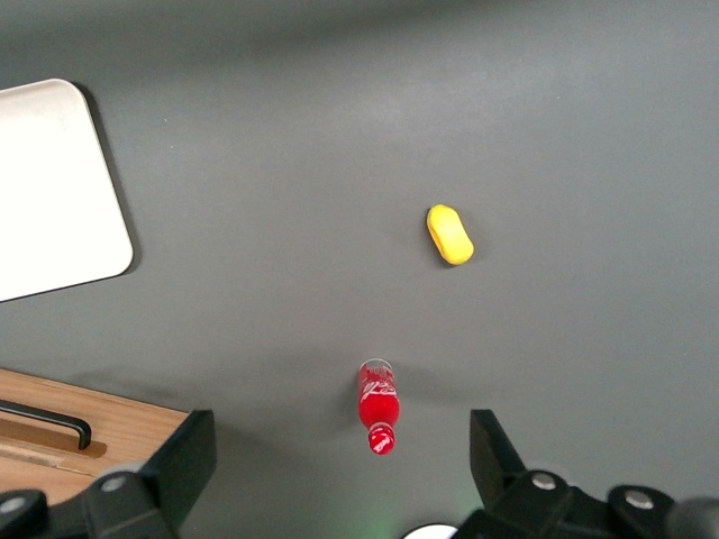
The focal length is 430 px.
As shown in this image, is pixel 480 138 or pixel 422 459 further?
pixel 422 459

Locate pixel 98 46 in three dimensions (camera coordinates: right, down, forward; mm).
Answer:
(-349, -293, 562)

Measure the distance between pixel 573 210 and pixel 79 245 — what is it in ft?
2.306

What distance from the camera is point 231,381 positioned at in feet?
2.115

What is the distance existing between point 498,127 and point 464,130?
47mm

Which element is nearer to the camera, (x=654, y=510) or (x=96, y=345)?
(x=654, y=510)

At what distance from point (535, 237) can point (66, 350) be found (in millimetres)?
703

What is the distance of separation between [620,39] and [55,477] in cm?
92.7

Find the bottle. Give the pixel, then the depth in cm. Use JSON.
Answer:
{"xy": [379, 404], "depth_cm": 52.1}

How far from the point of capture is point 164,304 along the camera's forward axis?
62.2cm

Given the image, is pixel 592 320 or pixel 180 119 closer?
pixel 180 119

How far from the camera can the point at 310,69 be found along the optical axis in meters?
0.576

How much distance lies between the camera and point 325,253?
2.025 feet

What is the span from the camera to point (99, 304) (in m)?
0.620

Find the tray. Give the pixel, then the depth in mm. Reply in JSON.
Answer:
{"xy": [56, 192], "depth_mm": 590}

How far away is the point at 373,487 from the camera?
681 millimetres

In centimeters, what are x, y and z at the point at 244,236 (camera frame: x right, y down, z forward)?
(-17.0, -4.7, 61.0)

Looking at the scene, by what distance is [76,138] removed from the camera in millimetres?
579

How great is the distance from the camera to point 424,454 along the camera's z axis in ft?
2.213
